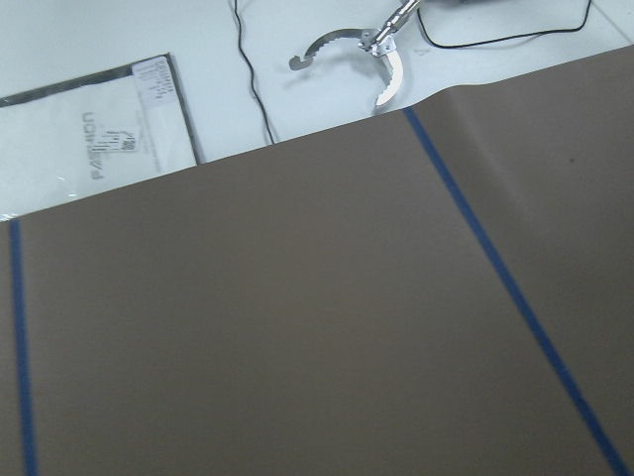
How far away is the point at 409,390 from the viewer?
1.152 feet

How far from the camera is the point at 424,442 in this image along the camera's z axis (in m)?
0.334

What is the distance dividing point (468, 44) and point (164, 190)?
19.22 inches

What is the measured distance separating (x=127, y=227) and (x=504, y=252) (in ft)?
1.116

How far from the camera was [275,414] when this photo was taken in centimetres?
34.8

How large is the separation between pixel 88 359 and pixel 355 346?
0.707ft

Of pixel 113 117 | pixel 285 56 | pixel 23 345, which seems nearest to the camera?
pixel 23 345

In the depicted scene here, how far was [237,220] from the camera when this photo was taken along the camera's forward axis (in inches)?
16.75

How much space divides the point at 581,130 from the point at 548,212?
10.8 cm

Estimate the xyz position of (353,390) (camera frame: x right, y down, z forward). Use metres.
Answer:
(0.027, 0.114, 0.353)

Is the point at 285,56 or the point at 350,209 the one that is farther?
the point at 285,56

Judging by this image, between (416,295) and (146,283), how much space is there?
0.232m

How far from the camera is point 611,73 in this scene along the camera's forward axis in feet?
1.601

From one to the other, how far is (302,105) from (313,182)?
22.7cm

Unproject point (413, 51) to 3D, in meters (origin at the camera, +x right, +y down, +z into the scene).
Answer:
(0.138, -0.273, 0.663)

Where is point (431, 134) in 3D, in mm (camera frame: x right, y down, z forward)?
(114, -106, 461)

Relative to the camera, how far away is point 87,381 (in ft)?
1.197

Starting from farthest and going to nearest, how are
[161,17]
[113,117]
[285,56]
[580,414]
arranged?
[161,17] > [285,56] > [113,117] > [580,414]

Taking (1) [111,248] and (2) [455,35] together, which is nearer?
(1) [111,248]

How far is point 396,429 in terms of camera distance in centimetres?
33.9

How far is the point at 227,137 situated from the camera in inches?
23.88

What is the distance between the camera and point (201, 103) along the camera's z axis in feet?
2.087
